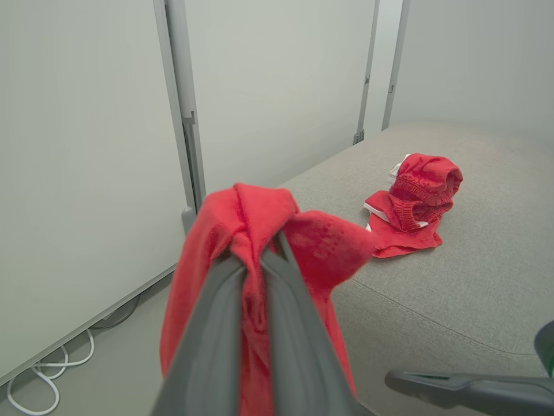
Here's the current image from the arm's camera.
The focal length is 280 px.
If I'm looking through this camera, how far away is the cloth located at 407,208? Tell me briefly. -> The z-distance from the camera to the cloth located at 407,208 is 0.428 m.
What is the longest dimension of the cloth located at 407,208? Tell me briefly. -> The estimated length of the cloth located at 407,208 is 0.169 m.
